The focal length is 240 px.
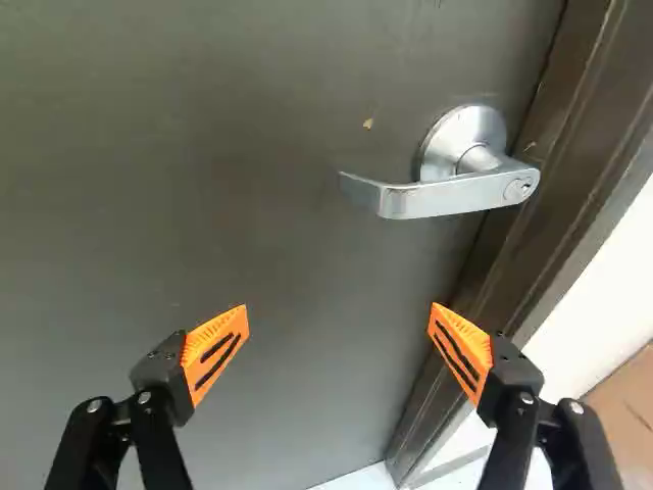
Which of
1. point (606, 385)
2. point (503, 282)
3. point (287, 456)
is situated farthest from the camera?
point (606, 385)

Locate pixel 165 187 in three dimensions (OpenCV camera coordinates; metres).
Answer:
(-0.118, -0.047, 0.170)

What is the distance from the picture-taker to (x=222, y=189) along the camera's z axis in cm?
18.2

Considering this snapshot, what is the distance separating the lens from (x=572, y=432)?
0.298ft

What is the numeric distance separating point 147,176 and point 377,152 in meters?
0.168

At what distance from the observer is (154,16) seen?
0.123m

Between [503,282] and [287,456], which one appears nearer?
[503,282]

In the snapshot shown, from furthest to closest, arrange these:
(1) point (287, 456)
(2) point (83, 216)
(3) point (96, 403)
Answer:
(1) point (287, 456) > (2) point (83, 216) > (3) point (96, 403)

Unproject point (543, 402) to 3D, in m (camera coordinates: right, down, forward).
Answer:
(0.094, 0.066, 0.108)

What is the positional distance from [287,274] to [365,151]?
5.28 inches

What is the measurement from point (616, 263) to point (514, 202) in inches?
9.34

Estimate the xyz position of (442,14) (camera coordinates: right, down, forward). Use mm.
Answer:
(72, -160, 159)

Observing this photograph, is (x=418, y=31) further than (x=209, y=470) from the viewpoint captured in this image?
No

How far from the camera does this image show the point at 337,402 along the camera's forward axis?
0.441 metres

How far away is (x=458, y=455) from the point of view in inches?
26.88

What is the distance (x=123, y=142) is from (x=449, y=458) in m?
0.934

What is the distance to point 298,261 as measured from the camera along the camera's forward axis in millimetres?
240

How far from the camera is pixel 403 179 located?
22.2 centimetres

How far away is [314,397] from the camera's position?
1.325 ft

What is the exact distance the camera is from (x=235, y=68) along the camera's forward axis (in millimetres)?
146

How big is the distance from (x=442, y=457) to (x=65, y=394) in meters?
0.782

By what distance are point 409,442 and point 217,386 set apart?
52.1 centimetres

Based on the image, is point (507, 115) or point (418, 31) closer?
point (418, 31)
